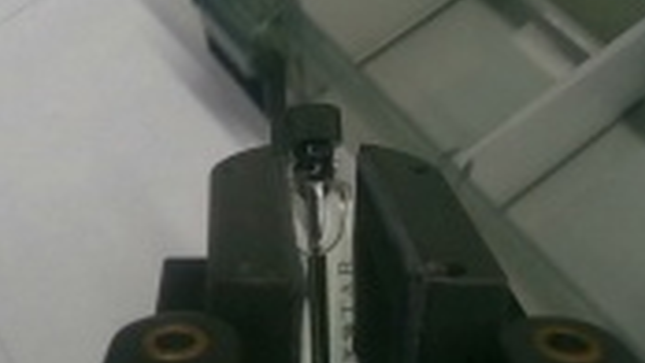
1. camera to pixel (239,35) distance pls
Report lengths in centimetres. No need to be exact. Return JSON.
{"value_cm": 17}
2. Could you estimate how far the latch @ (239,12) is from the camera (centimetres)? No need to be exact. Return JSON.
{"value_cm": 17}
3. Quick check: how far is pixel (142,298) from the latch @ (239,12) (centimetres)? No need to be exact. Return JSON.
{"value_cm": 6}
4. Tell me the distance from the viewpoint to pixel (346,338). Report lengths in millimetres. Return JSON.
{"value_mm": 94}
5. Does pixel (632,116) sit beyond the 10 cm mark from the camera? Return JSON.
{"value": true}
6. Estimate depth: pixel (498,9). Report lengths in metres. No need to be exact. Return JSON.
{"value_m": 0.20}
